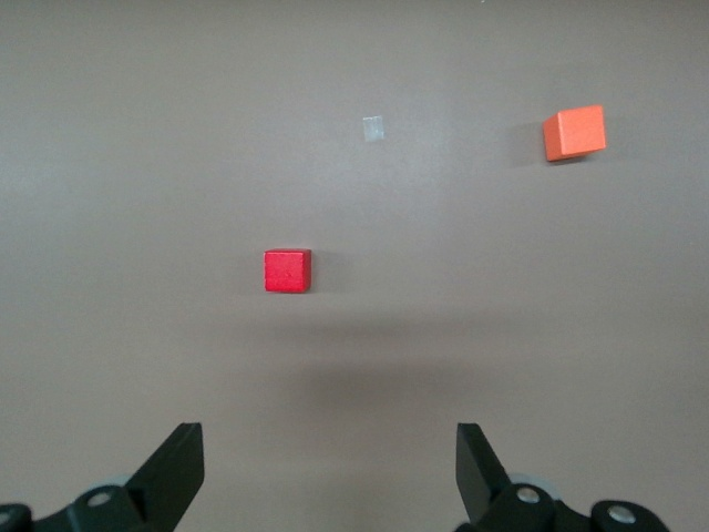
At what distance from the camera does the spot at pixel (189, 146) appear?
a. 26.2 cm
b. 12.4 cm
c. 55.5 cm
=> c
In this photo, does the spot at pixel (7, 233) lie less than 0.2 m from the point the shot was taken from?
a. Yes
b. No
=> b
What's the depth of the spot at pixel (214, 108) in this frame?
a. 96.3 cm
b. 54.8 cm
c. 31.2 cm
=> b
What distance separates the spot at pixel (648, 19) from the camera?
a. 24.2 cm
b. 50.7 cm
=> b
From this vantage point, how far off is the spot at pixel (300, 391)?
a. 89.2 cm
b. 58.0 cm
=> b
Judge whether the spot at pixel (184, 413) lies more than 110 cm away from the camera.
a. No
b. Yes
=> a
